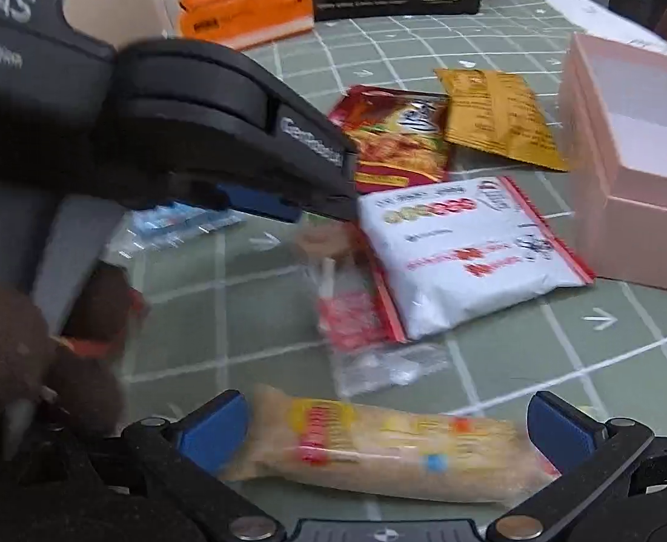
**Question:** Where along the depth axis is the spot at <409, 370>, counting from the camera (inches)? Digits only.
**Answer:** 7.3

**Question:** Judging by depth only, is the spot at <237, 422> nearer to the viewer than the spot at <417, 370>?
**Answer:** yep

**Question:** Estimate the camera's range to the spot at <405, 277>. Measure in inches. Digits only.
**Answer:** 7.6

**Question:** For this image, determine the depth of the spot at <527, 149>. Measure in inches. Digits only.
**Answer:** 10.5

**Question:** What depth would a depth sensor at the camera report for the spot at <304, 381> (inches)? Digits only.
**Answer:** 7.4

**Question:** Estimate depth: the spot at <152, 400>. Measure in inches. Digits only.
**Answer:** 7.5

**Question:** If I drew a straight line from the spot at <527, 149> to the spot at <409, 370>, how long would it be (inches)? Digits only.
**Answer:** 6.8

